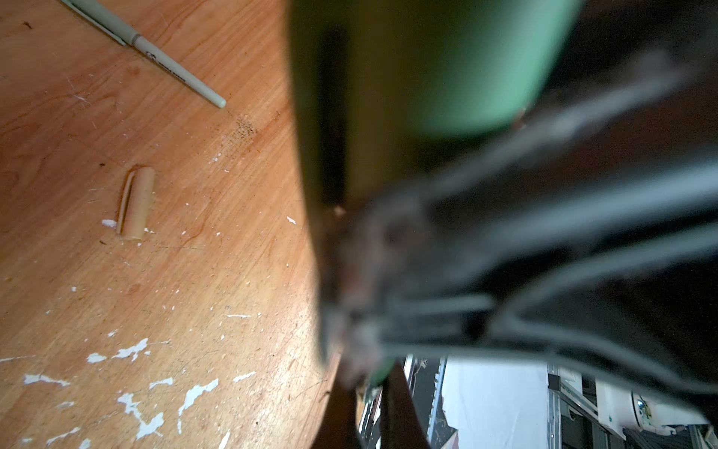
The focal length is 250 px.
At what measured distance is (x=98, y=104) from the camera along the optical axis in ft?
0.695

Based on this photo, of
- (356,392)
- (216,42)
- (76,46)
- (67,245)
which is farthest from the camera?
(216,42)

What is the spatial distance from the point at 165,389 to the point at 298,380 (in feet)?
0.374

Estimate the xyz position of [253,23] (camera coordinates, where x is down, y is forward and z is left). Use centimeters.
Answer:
(-22.2, 31.2, 13.8)

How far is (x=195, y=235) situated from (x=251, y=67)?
0.194 m

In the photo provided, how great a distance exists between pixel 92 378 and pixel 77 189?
131 mm

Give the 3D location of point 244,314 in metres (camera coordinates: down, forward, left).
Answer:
(0.090, 0.245, 0.117)

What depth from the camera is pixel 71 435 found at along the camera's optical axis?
171 millimetres

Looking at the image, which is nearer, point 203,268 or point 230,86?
point 203,268

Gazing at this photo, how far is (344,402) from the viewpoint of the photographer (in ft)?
0.225

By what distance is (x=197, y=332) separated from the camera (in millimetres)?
221

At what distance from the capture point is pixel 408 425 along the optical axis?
6.3 centimetres

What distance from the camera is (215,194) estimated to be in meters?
0.251

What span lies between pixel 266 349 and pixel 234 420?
5.6 cm

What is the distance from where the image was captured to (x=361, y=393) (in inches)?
3.19

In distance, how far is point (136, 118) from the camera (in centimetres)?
22.5

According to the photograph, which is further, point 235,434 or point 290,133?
point 290,133
